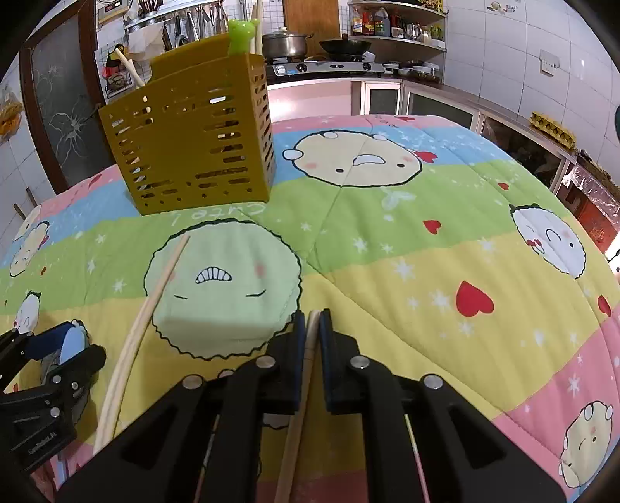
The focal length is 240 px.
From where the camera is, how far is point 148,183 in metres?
0.187

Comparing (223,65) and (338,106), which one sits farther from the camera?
(338,106)

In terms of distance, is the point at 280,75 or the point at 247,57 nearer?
the point at 247,57

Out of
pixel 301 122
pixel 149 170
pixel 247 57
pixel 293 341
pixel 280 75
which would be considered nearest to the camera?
pixel 293 341

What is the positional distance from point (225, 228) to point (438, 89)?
1.394 m

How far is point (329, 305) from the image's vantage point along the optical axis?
13.1 cm

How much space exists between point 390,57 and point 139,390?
230.1 cm

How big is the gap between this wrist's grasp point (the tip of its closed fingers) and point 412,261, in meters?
0.072

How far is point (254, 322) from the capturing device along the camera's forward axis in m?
0.126

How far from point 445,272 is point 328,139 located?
223 millimetres

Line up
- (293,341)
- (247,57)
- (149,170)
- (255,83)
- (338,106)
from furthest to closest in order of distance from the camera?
(338,106) → (149,170) → (255,83) → (247,57) → (293,341)

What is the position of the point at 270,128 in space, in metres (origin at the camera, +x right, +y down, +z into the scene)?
(-0.041, -0.127, 0.215)

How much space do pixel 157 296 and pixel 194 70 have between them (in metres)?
0.165

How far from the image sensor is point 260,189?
201mm

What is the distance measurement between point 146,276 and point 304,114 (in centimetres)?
119.9

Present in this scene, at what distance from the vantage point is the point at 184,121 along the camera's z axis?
0.149 m

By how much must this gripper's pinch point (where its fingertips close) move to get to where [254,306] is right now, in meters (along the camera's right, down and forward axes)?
(-0.034, -0.006, 0.004)

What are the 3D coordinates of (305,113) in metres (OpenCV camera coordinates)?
(-0.025, -0.725, 1.084)

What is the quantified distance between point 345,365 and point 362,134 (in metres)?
0.291

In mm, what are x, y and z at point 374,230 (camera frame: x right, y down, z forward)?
(45, -17, 165)

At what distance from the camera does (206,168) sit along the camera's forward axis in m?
0.183

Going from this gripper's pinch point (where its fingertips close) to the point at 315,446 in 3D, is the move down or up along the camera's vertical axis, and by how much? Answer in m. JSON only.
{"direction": "down", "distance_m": 0.049}

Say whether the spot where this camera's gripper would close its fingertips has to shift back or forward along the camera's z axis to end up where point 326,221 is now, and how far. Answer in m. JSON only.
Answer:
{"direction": "forward", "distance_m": 0.047}

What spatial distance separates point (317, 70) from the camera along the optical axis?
93.7 cm

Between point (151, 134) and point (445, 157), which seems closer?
point (151, 134)

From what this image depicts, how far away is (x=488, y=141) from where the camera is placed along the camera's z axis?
0.868 ft

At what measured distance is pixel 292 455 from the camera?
0.077 m
